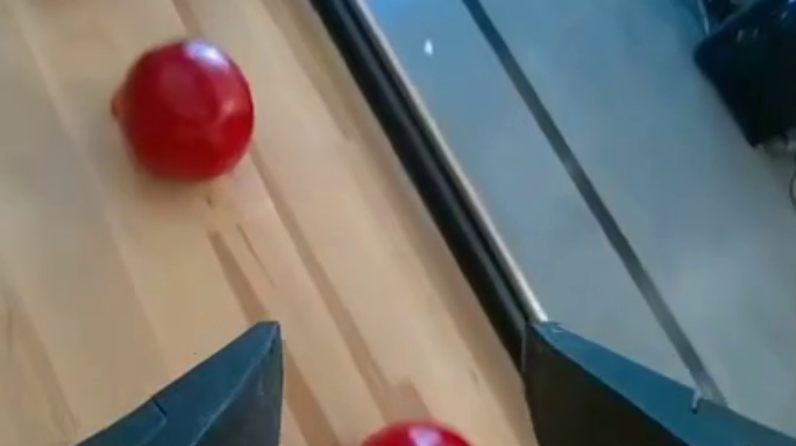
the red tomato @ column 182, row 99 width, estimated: 6 centimetres
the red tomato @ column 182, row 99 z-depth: 28 centimetres
